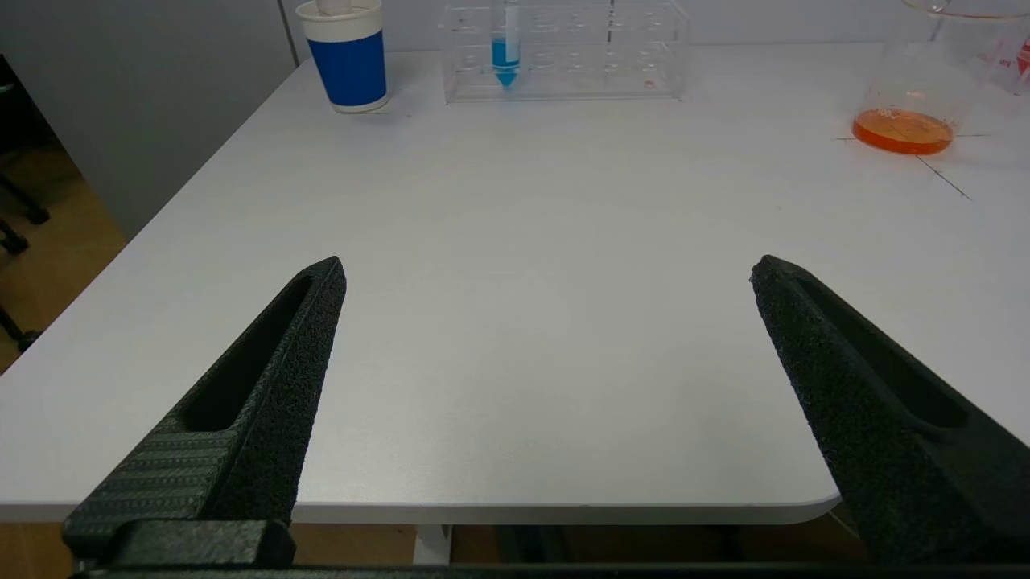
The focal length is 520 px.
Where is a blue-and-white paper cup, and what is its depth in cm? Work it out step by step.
Pixel: (344, 37)
Endpoints: (313, 58), (383, 53)
Size in pixels = sqrt((383 - 313)^2 + (58 - 53)^2) = 70 px
Real size ≈ 6.5 cm
Depth = focal length * real size / size in pixels = 520 * 6.5 / 70 = 48.3 cm
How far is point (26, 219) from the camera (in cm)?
184.5
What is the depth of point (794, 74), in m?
0.565
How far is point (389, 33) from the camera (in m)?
0.672
